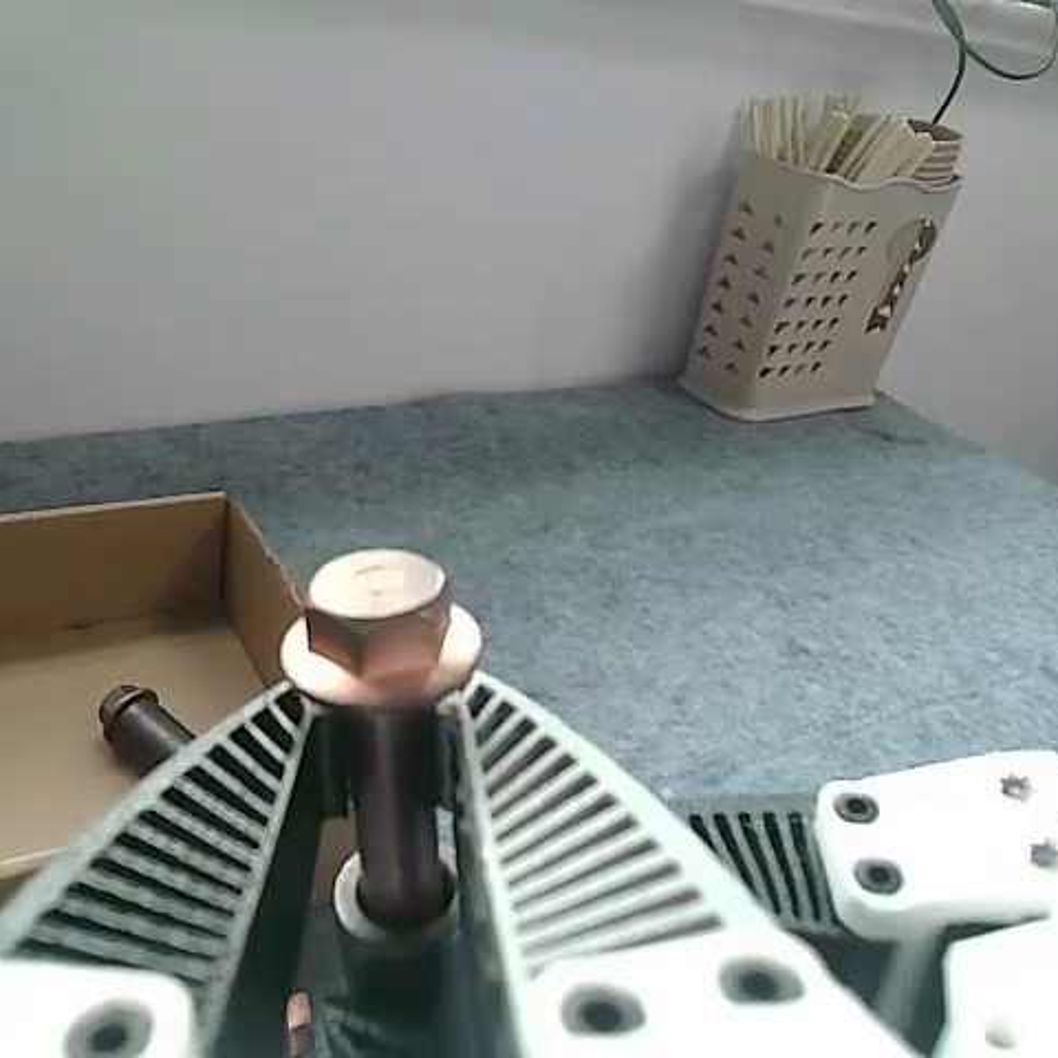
width (the perforated cream holder at [816, 278]) ... 15.3 cm.
distance from camera to the copper-coloured bolt at [382, 627] ... 10.9 cm.
direct distance the perforated cream holder at [816, 278]–the copper-coloured bolt at [382, 627] ... 67.8 cm.
